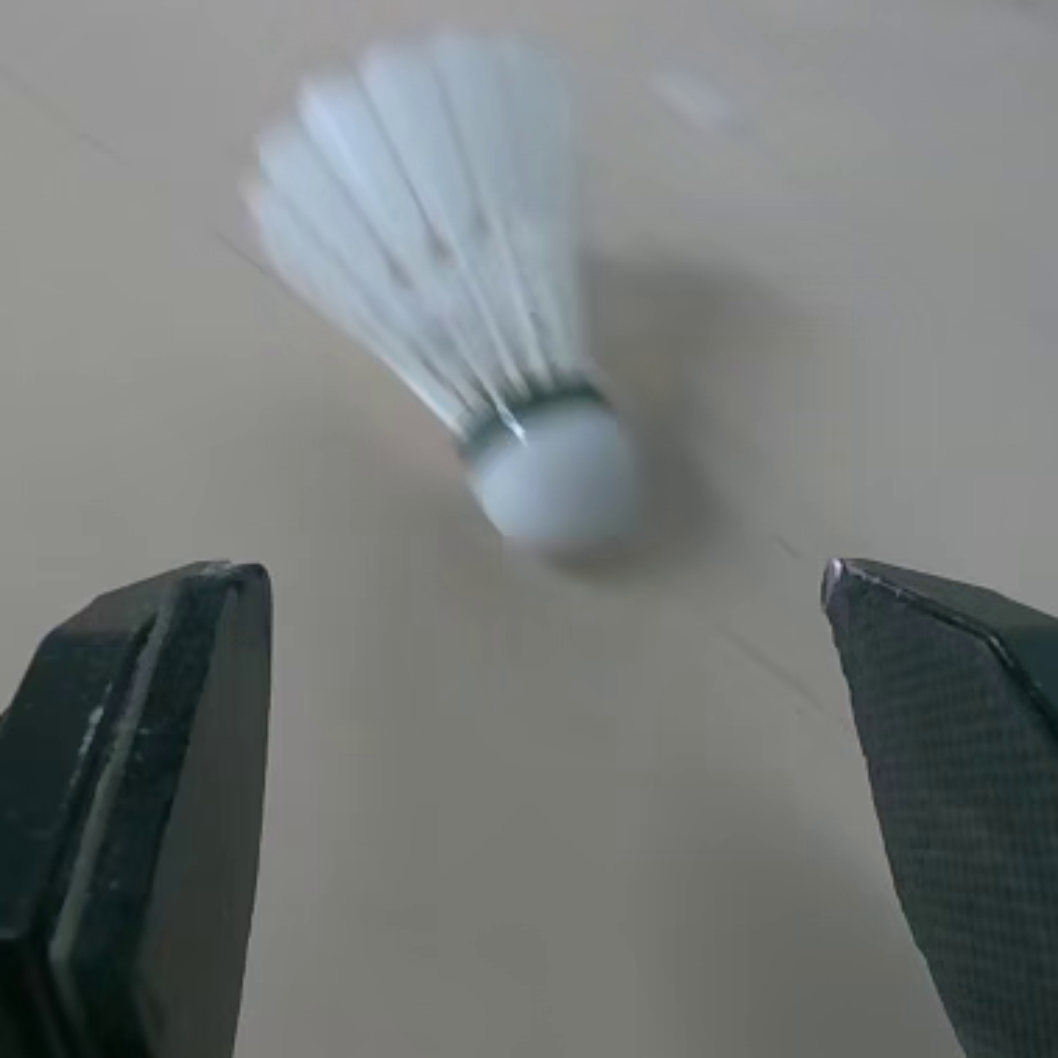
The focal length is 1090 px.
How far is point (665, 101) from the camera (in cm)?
26.1
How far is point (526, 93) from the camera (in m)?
0.19
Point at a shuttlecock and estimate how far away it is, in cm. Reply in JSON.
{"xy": [411, 199], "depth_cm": 18.2}
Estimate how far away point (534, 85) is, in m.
0.19
